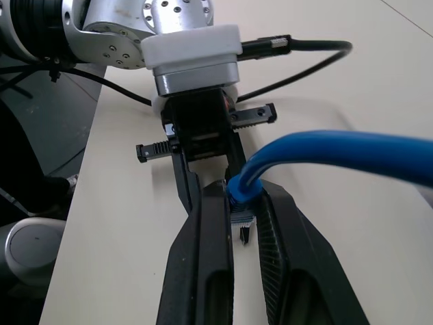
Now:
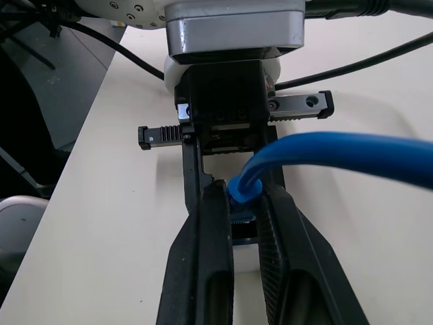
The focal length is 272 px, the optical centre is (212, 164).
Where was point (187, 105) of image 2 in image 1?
[171, 124]
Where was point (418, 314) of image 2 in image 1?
[354, 253]
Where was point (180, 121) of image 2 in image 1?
[168, 137]
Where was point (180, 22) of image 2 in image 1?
[163, 76]
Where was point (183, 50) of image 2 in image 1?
[167, 92]
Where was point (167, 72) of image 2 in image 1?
[154, 102]
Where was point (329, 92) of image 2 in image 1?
[272, 104]
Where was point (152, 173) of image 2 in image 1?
[148, 180]
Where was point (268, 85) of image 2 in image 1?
[229, 104]
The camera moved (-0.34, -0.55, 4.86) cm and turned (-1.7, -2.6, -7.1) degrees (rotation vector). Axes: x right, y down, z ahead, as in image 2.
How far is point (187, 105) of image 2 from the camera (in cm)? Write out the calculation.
Same point in image 1: (171, 124)
Lens distortion: small
With the camera's turn undone = (171, 124) rotated by (1.7, 2.6, 7.1) degrees = (189, 112)
Parallax in y = 112 − 105 = 7 px, too small to triangulate
Depth by eye ≈ 12.6 cm
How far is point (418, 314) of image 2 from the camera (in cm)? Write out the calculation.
Same point in image 1: (354, 253)
Lens distortion: small
With the camera's turn undone = (354, 253) rotated by (1.7, 2.6, 7.1) degrees = (357, 264)
Parallax in x = 357 − 418 = -61 px
Pixels from centre = 357 − 212 = 145 px
Depth = (focal length × move right − pixels from centre × move ahead) / parallax = (272 × (-0.34) − 145 × 4.86) / (-61) = (-92.48 − 704.7) / (-61) = -797.18 / (-61) = 13.1 cm
